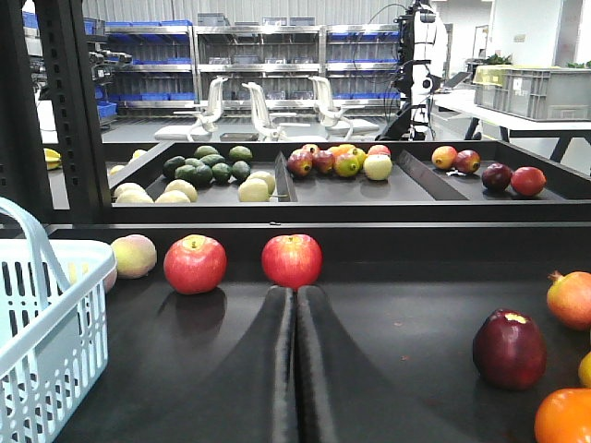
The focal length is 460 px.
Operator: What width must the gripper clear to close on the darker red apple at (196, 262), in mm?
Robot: 97mm
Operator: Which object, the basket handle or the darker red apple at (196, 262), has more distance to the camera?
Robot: the darker red apple
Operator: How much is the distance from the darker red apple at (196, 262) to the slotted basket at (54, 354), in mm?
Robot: 283mm
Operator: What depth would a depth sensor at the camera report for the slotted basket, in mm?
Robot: 433mm
